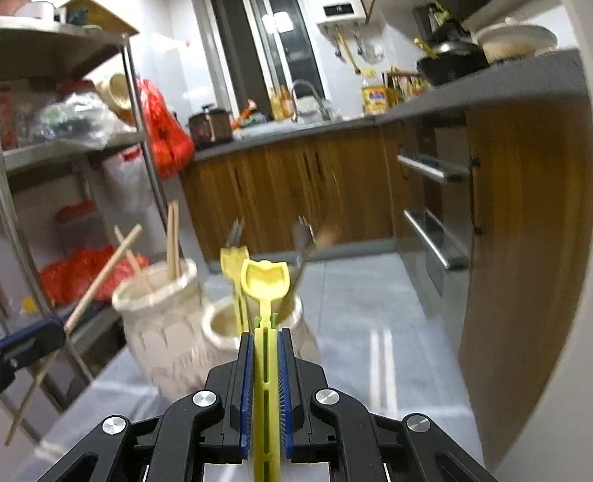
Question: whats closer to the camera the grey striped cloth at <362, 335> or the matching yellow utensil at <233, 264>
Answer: The matching yellow utensil is nearer the lens.

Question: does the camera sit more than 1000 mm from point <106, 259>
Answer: No

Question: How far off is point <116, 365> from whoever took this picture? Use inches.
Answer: I'd estimate 12.6 in.

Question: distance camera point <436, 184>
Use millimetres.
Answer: Looks like 755 mm.

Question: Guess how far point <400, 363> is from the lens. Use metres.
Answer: 0.260 m.

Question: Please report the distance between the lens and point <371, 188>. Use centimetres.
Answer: 157.7 cm or so.

